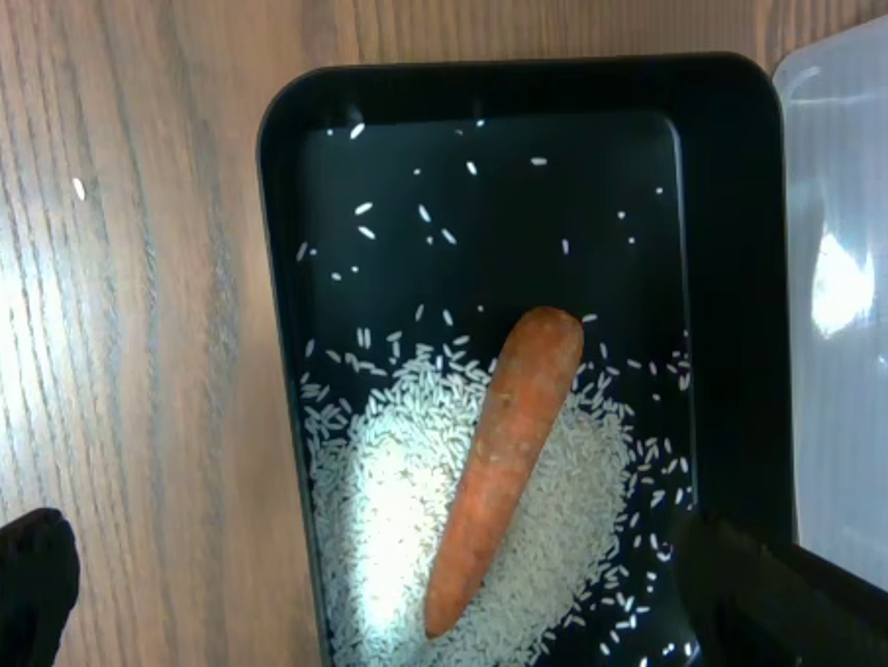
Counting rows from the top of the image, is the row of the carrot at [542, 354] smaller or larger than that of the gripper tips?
smaller
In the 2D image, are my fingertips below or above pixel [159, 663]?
above
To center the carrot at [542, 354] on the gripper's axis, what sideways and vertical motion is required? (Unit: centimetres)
6.1 cm right, 3.8 cm down
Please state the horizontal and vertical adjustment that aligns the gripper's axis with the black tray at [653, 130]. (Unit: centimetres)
11.6 cm right, 2.6 cm up
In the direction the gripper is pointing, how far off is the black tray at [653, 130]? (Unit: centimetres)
19.2 cm
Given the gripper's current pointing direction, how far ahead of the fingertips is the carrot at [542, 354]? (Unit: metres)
0.123 m
